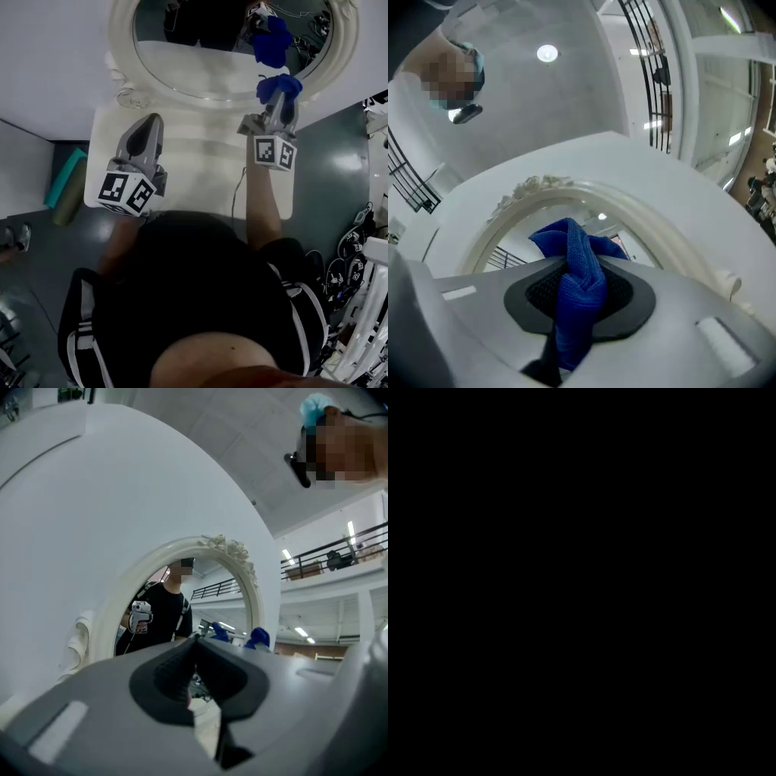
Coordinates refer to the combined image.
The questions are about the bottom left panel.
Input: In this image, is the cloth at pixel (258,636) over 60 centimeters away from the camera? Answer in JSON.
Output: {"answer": false}
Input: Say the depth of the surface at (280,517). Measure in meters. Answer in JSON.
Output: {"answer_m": 3.118}
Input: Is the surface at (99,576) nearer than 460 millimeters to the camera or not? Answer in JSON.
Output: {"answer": true}
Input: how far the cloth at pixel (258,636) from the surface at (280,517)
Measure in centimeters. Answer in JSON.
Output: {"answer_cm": 464.2}
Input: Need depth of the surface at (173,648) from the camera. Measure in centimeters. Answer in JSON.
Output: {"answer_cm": 8.7}
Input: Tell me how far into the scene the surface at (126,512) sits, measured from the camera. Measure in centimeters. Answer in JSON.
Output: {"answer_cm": 27.0}
